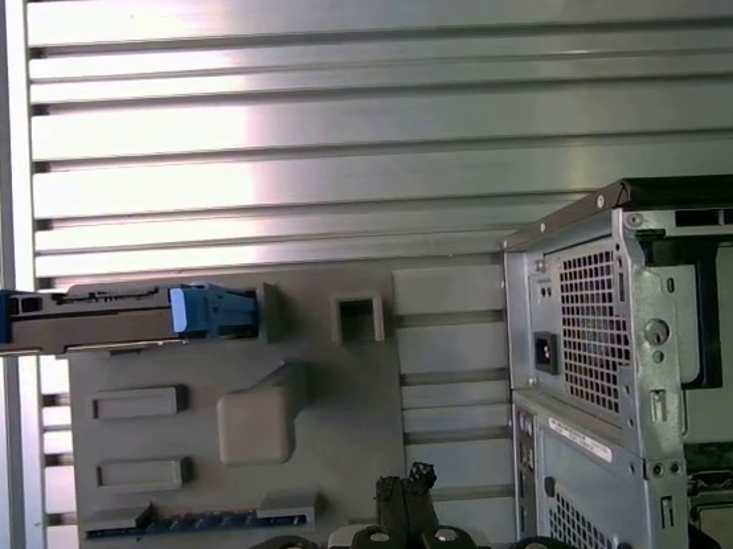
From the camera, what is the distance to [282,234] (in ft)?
1.170

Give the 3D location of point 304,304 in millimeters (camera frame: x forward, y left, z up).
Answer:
(349, 41, -20)

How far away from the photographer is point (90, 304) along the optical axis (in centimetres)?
20.0

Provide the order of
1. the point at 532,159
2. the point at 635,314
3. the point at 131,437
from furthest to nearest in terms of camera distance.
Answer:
the point at 532,159 > the point at 131,437 > the point at 635,314

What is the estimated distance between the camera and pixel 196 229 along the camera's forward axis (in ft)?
1.169

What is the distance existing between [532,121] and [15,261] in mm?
365

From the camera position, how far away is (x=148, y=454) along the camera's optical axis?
33.8 centimetres

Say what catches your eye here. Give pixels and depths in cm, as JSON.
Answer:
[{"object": "disk", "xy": [94, 318], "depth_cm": 20.0}]

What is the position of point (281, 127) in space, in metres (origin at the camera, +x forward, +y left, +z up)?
(0.361, 0.058, 0.100)

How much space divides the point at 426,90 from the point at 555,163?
0.102 m

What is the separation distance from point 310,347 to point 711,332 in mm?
229

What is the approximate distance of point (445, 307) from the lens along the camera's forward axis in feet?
1.164

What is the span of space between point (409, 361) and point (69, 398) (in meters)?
0.230

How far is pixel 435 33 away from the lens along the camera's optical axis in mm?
366

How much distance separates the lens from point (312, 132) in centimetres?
36.1

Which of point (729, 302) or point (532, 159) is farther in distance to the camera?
point (532, 159)

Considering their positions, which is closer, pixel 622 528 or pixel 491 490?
pixel 622 528

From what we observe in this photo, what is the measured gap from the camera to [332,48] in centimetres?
36.5
